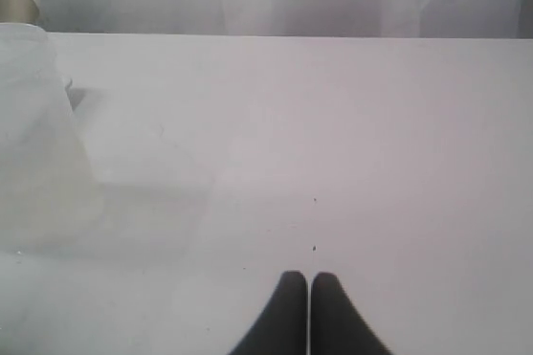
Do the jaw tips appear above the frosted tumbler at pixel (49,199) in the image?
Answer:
No.
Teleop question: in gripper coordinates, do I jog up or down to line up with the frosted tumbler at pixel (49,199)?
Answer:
The gripper should go down.
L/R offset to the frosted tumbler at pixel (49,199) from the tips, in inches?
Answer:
Close to 6.7 in to the left.
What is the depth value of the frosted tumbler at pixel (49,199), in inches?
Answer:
Depth: 12.7 in.
